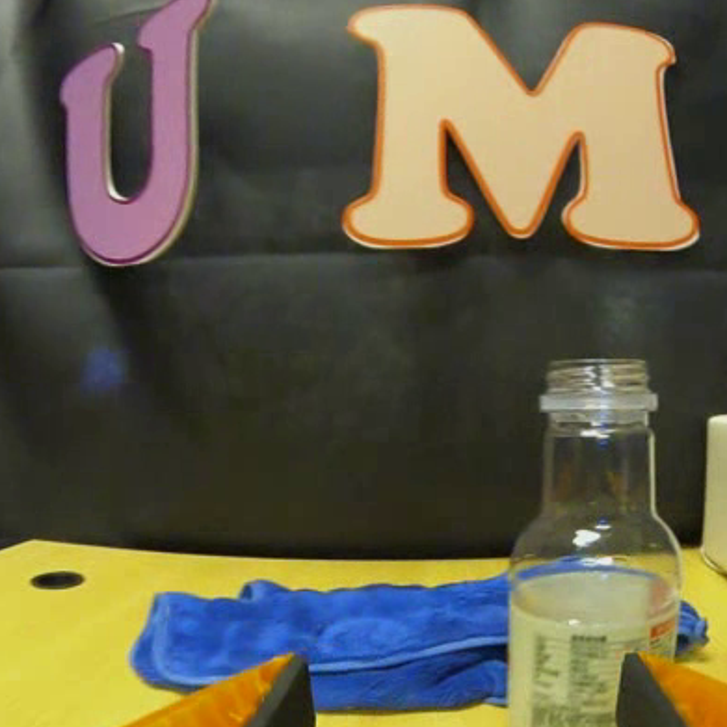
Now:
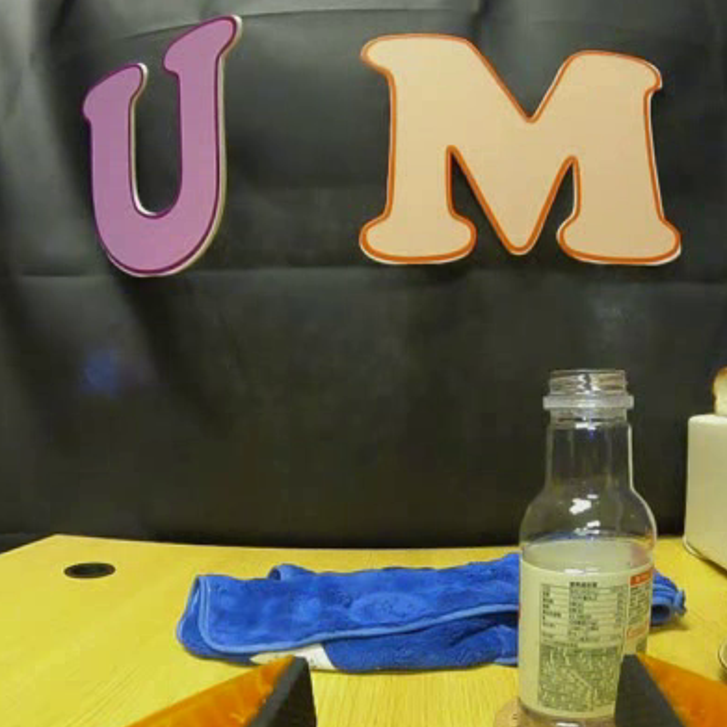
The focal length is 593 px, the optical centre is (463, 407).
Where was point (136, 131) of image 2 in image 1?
[111, 113]
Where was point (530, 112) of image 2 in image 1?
[532, 86]
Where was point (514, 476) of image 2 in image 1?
[515, 483]
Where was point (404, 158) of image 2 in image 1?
[393, 134]
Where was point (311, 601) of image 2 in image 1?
[278, 627]
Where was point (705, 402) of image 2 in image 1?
[726, 401]
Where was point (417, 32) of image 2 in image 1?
[409, 3]
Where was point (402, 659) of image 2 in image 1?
[377, 698]
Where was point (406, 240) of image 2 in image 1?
[395, 222]
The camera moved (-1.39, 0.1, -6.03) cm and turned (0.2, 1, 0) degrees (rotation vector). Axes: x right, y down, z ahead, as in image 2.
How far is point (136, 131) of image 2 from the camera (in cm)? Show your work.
Match in image 1: (111, 113)
Lens distortion: too large to triangulate
Depth ≈ 56.4 cm
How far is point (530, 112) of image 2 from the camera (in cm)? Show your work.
Match in image 1: (532, 86)
Lens distortion: too large to triangulate
Depth ≈ 63.0 cm
